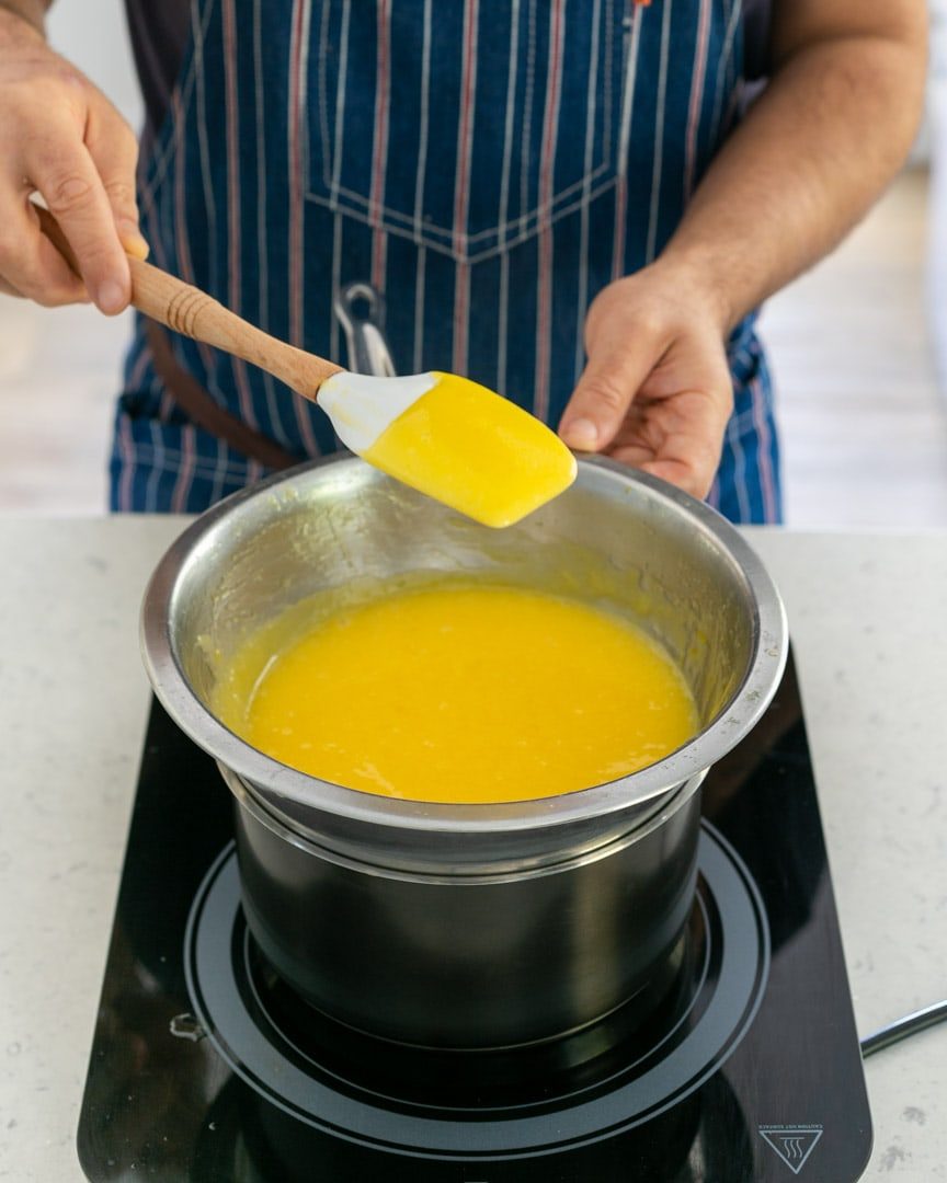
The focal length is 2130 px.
The wooden spatula handle at column 207, row 320: how wide?
Answer:
0.7 in.
Please tell me how long the bowl rim at column 467, row 813 is.
Answer:
8.8 in.
Calculate the distance from the wooden spatula handle at column 207, row 320 to the bowl rim at column 467, row 813.
Answer:
10.8 in.
